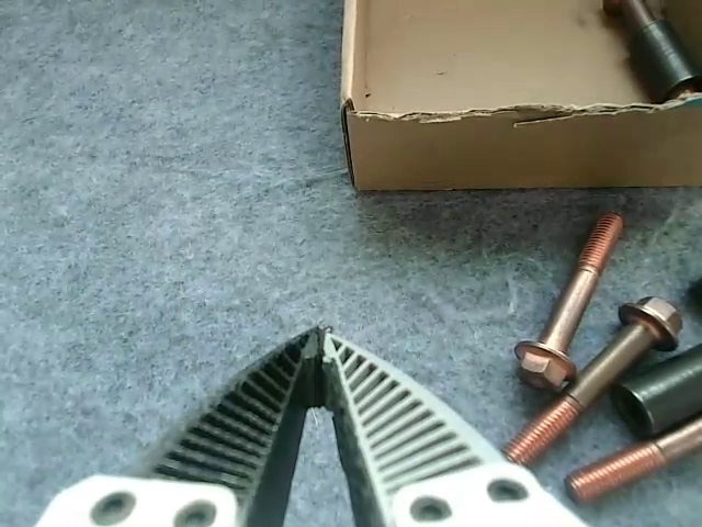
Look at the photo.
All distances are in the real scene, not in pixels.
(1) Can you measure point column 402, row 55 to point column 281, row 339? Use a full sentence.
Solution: The vector from point column 402, row 55 to point column 281, row 339 has a length of 14.3 cm.
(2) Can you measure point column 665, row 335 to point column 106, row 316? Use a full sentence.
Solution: The vector from point column 665, row 335 to point column 106, row 316 has a length of 19.9 cm.
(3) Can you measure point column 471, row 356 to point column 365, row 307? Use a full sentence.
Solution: The vector from point column 471, row 356 to point column 365, row 307 has a length of 4.2 cm.
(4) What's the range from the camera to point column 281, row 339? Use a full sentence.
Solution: Measured from the camera, point column 281, row 339 is 18.4 cm away.
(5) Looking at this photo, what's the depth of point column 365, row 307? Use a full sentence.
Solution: The depth of point column 365, row 307 is 18.6 cm.
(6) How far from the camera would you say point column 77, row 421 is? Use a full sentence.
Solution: The z-distance from the camera to point column 77, row 421 is 17.9 cm.
